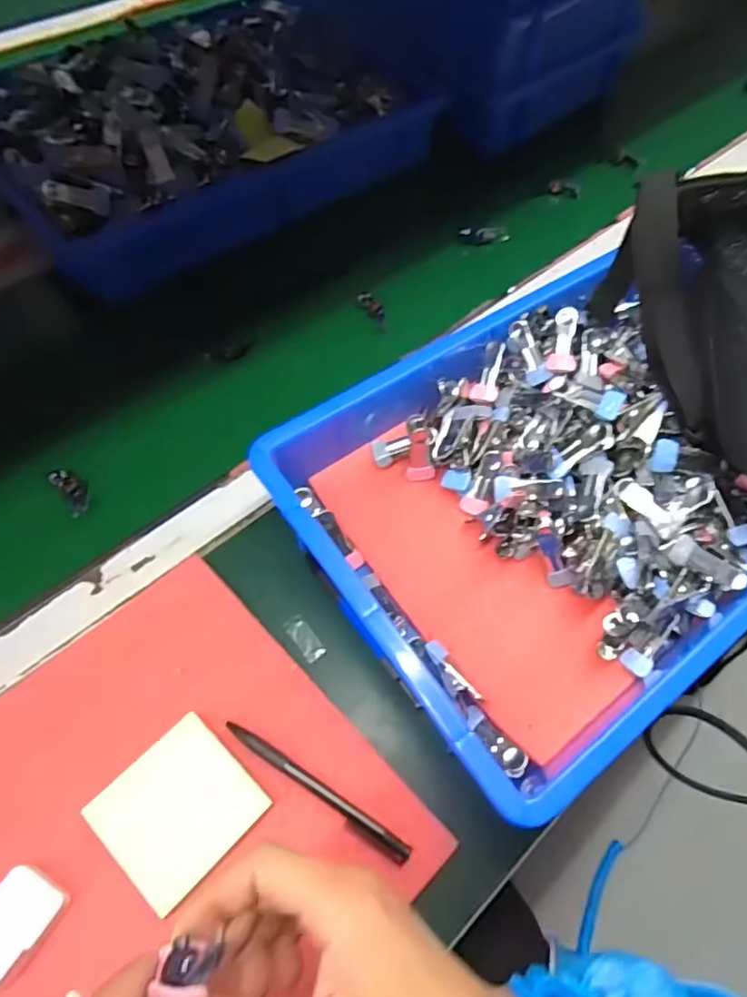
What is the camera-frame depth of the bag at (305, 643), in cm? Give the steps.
Opposite edges: (289, 619), (318, 659)
True size parallel to the image plane ~ 3.6 cm
Size in pixels = sqrt((318 - 289)**2 + (659 - 619)**2) = 49 px
Focal length ~ 600 px
Distance from the camera = focal length * true size / size in pixels = 600 * 3.6 / 49 = 44.1 cm
